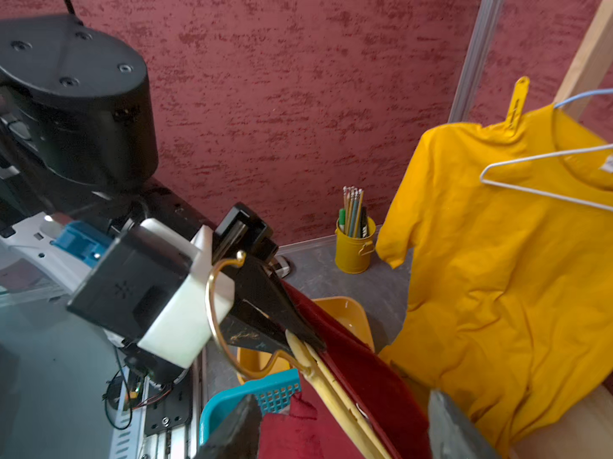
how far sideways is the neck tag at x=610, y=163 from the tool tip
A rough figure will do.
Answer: 31 centimetres to the right
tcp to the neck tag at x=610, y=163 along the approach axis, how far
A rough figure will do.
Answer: about 27 centimetres
